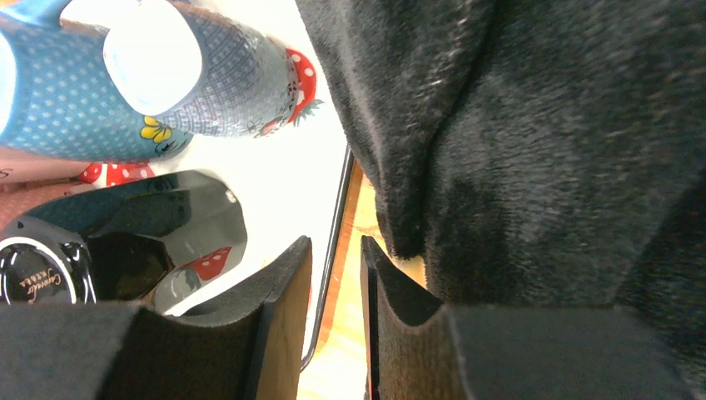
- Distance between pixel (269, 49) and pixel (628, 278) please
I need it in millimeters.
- 186 millimeters
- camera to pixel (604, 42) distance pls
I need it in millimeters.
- 56 millimeters
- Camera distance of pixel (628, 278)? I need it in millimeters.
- 72 millimeters
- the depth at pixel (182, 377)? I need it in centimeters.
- 4.4 centimeters
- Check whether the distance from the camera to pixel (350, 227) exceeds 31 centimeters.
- no
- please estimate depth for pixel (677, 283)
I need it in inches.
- 2.7 inches
